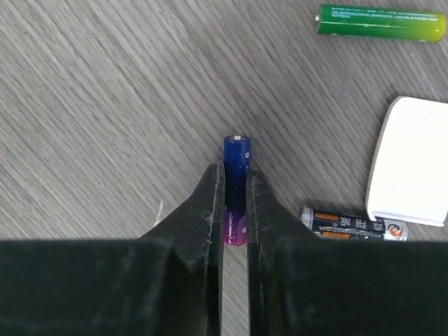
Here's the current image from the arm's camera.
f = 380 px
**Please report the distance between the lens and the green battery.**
12.8 cm

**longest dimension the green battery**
4.4 cm

